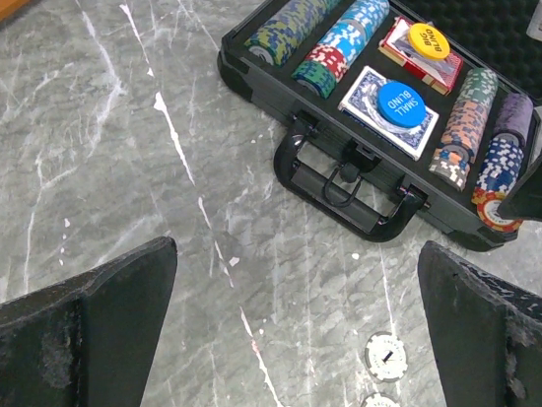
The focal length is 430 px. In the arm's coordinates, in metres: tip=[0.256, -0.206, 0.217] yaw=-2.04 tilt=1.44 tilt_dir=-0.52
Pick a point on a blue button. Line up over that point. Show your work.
Blue button: pixel (401, 106)
Going straight down, the gripper lands at: (202, 352)
Gap right in the image ≈ 0.137 m
Gap up in the image ≈ 0.213 m
Image right, in the arm's axes = (cos(yaw), sin(yaw)) = (cos(-2.04), sin(-2.04)) = (-0.452, -0.892)
Image up, in the arm's axes = (-sin(yaw), cos(yaw)) = (0.892, -0.452)
Move = gap right × image right + gap up × image up = 0.137 × (-0.452, -0.892) + 0.213 × (0.892, -0.452) = (0.128, -0.218) m
Goal = tip + move = (0.256, -0.206) + (0.128, -0.218) = (0.384, -0.424) m
Length of the move = √(0.128² + (-0.218)²) = 0.253 m
Already lined up (within 0.02 m)? 0.253 ≥ 0.02, so no
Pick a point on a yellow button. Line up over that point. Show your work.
Yellow button: pixel (428, 39)
Going straight down, the gripper lands at: (202, 352)
Gap right in the image ≈ 0.178 m
Gap up in the image ≈ 0.316 m
Image right, in the arm's axes = (cos(yaw), sin(yaw)) = (cos(-2.04), sin(-2.04)) = (-0.452, -0.892)
Image up, in the arm's axes = (-sin(yaw), cos(yaw)) = (0.892, -0.452)
Move = gap right × image right + gap up × image up = 0.178 × (-0.452, -0.892) + 0.316 × (0.892, -0.452) = (0.201, -0.302) m
Goal = tip + move = (0.256, -0.206) + (0.201, -0.302) = (0.457, -0.508) m
Length of the move = √(0.201² + (-0.302)²) = 0.363 m
Already lined up (within 0.02 m)? 0.363 ≥ 0.02, so no
